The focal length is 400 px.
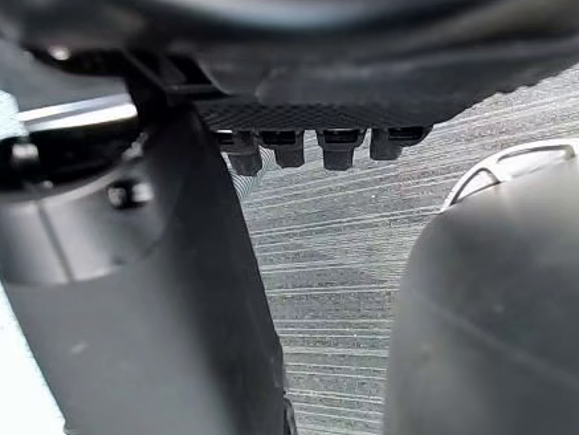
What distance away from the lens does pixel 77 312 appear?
0.167 ft

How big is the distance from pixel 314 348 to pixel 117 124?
74.9cm

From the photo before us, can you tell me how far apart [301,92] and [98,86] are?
0.029m

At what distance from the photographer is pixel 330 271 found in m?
0.728

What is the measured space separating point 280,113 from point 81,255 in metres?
0.048

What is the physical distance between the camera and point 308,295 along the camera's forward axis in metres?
0.755

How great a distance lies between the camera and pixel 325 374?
743 millimetres

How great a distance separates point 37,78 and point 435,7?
0.166 ft

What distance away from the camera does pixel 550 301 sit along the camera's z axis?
0.380 feet

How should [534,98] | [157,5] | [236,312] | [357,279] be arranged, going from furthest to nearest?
[357,279], [534,98], [236,312], [157,5]

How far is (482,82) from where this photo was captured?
6.1 cm

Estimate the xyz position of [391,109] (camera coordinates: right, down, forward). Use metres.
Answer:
(0.020, -0.021, 0.079)

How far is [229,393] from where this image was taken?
0.213 feet

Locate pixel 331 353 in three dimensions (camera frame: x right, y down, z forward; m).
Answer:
(0.080, 0.256, 0.734)

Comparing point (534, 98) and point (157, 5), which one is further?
point (534, 98)

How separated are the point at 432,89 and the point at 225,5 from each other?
3.4 centimetres

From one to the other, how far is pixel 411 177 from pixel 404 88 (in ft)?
1.999

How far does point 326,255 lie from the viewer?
28.76 inches

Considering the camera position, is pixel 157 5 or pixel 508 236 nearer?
pixel 157 5

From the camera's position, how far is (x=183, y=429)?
2.42 inches

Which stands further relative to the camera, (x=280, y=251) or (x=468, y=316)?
(x=280, y=251)

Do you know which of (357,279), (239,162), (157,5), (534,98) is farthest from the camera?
(357,279)

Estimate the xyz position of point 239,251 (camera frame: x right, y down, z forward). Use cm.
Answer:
(-0.9, 0.6, 7.0)
